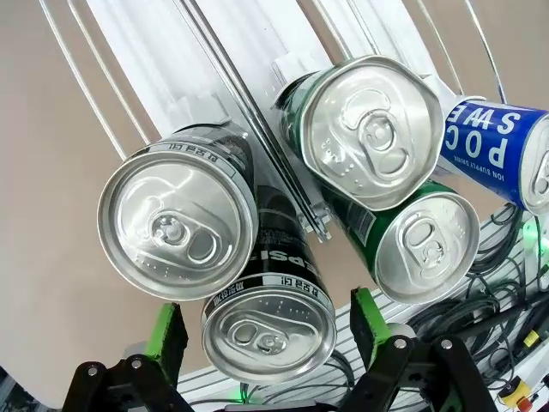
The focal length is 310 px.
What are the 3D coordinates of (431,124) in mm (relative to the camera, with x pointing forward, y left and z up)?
(97, -55, 30)

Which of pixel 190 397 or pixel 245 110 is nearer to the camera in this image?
pixel 245 110

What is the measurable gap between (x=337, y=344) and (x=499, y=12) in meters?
0.532

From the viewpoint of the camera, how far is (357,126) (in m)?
0.094

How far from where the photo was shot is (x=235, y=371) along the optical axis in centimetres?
12.1

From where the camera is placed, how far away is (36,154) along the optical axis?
0.717ft

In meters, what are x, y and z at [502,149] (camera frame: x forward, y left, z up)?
(0.116, -0.107, 0.028)

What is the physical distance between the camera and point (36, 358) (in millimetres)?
304

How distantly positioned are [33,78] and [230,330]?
0.867 ft

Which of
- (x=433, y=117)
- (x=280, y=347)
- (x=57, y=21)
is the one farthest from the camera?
(x=57, y=21)

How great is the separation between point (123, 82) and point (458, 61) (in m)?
0.279

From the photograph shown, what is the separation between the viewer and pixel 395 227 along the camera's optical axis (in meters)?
0.110

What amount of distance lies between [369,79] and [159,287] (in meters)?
0.101

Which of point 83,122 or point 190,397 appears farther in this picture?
point 190,397

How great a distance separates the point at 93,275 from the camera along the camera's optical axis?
0.865ft

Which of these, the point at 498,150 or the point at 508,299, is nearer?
the point at 498,150

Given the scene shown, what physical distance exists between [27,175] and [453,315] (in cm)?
63.4

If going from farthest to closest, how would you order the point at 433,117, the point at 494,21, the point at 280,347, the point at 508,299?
the point at 508,299
the point at 494,21
the point at 280,347
the point at 433,117

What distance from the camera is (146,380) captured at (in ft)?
0.271

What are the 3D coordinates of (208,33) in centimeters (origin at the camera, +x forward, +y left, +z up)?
(19.6, 4.6, 12.7)

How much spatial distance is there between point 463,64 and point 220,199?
0.838 feet

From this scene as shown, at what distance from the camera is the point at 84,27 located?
0.614 feet

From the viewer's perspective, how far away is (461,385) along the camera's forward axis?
7.2 centimetres
